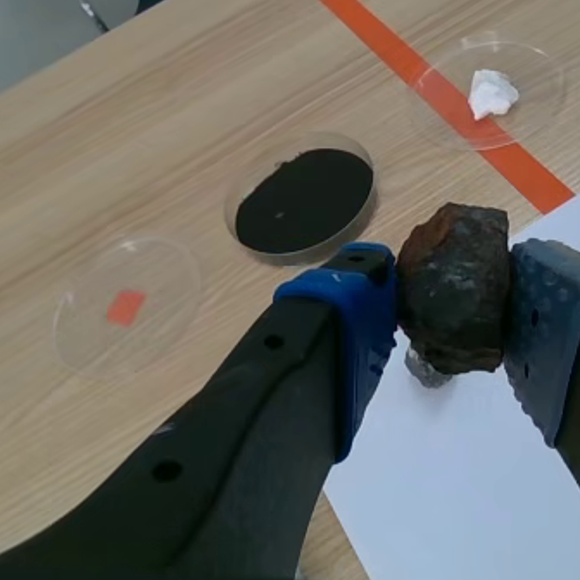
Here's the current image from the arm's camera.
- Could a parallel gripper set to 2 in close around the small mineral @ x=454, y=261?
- yes
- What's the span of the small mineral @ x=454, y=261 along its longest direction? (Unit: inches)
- 1.3 in, roughly.
